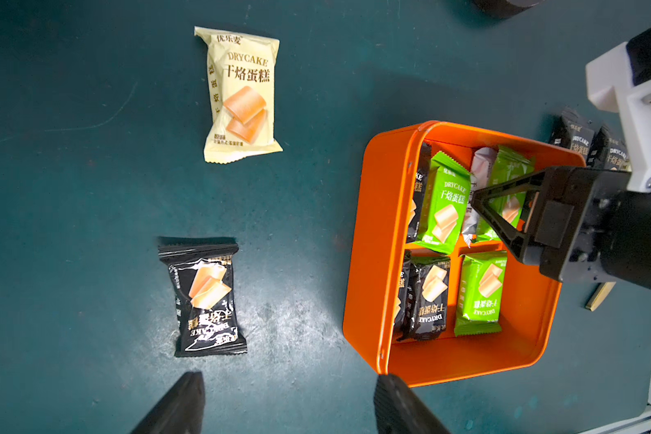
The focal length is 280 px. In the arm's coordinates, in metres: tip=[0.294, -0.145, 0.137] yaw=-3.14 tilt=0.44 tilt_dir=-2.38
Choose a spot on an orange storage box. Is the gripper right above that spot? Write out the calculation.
Orange storage box: at (366, 252)
Where the gripper would land: (238, 278)
Gap right in the image: about 0.098 m
Gap up in the image: about 0.017 m
Image right, in the arm's axes = (cos(yaw), sin(yaw)) = (cos(-3.14), sin(-3.14)) = (-1.000, -0.002)
Image up, in the arm's axes = (-sin(yaw), cos(yaw)) = (0.002, -1.000)
Move = gap right * image right + gap up * image up = 0.098 * (-1.000, -0.002) + 0.017 * (0.002, -1.000) = (-0.098, -0.017) m
Target = tip + move = (0.294, -0.145) + (-0.098, -0.017) = (0.196, -0.162) m
Length of the move = sqrt((-0.098)^2 + (-0.017)^2) = 0.099 m
Lined up (within 0.02 m)? 0.099 >= 0.02, so no
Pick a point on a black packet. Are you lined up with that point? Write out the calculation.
Black packet: at (204, 298)
Where the gripper would land: (238, 278)
Gap right in the image: about -0.025 m
Gap up in the image: about -0.006 m
Image right, in the arm's axes = (cos(yaw), sin(yaw)) = (cos(-3.14), sin(-3.14)) = (-1.000, -0.002)
Image up, in the arm's axes = (-sin(yaw), cos(yaw)) = (0.002, -1.000)
Move = gap right * image right + gap up * image up = -0.025 * (-1.000, -0.002) + (-0.006) * (0.002, -1.000) = (0.025, 0.006) m
Target = tip + move = (0.294, -0.145) + (0.025, 0.006) = (0.319, -0.139) m
Length of the move = sqrt(0.025^2 + 0.006^2) = 0.026 m
Lined up (within 0.02 m)? 0.026 >= 0.02, so no
